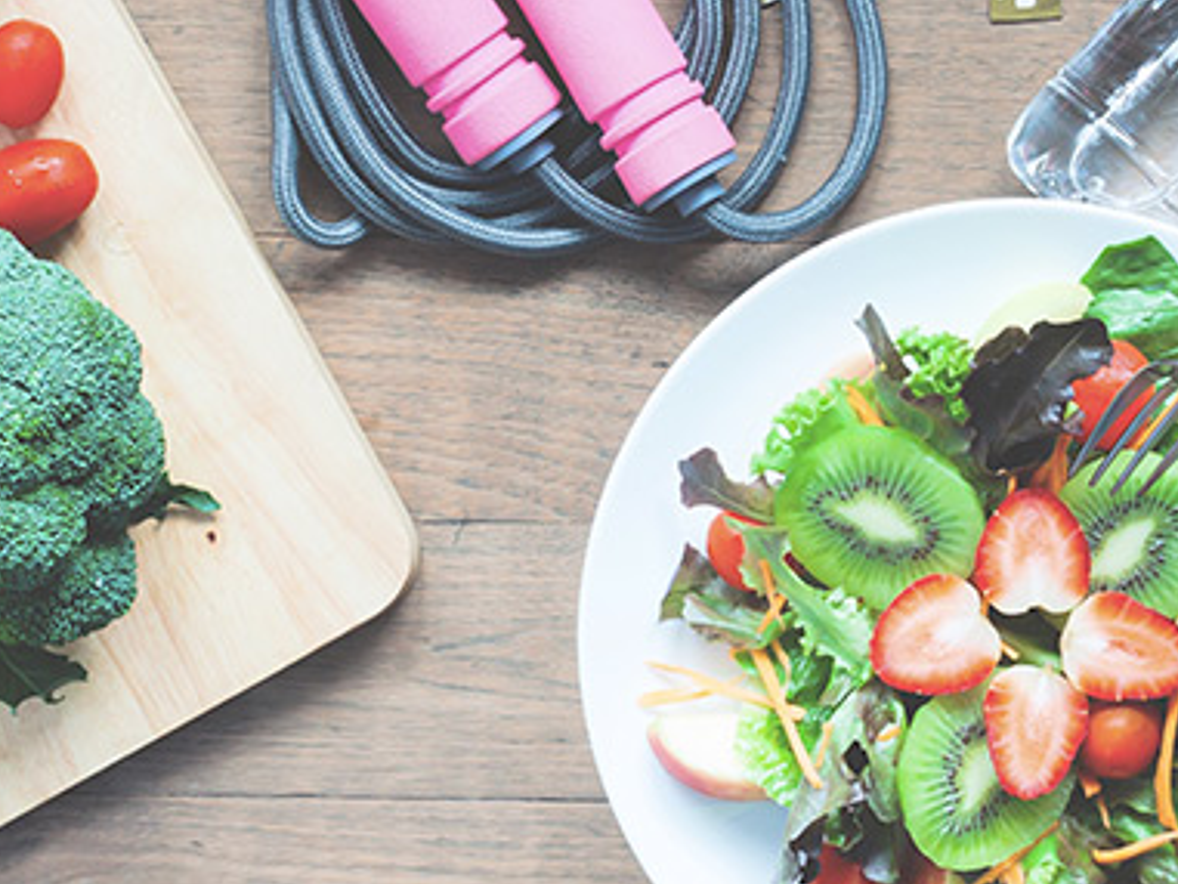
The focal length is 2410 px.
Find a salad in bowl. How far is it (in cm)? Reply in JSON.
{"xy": [1009, 644], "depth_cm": 59.0}
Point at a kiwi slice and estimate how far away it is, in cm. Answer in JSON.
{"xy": [876, 514], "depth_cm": 58.5}
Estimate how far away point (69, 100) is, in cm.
67.4
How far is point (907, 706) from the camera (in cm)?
58.8
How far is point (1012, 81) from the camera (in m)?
0.709
